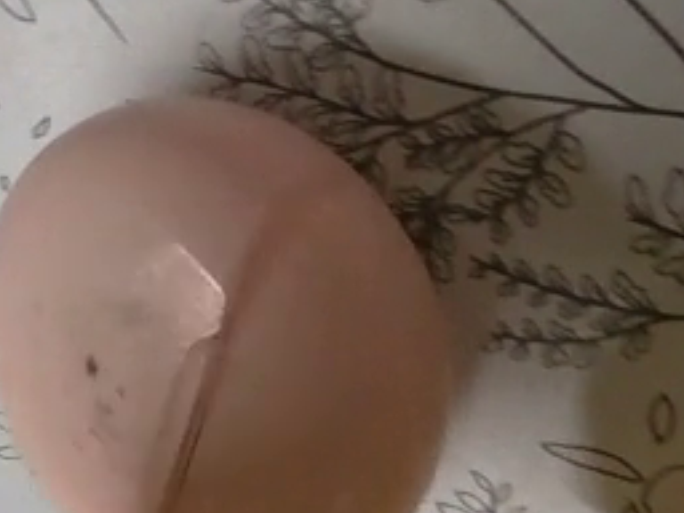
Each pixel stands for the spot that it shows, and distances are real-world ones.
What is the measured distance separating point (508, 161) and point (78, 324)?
4.1 centimetres

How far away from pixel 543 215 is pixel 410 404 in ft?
0.084

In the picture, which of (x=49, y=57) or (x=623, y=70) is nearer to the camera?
(x=623, y=70)

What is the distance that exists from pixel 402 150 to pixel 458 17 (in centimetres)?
1.4

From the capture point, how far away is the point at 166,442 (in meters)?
0.081

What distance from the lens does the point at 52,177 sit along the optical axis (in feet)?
0.304

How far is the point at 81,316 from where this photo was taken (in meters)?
0.089

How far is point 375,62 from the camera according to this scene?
0.320ft

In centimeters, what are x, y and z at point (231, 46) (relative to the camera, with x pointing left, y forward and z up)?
(1.1, 10.3, 2.1)

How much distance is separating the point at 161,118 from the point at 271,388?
2.8 cm

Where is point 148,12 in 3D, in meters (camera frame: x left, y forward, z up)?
(0.020, 0.105, 0.025)

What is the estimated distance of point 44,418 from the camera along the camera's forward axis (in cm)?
9.5

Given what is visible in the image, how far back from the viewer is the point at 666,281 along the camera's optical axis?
9.4 centimetres

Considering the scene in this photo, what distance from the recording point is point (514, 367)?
0.103m

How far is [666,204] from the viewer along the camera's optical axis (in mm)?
92

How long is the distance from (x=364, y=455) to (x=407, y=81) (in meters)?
0.036

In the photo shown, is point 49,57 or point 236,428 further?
point 49,57

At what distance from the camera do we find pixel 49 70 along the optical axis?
0.113 m

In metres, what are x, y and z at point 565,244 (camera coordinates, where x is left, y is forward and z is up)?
(-0.020, 0.097, 0.001)

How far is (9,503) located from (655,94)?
10.1 cm
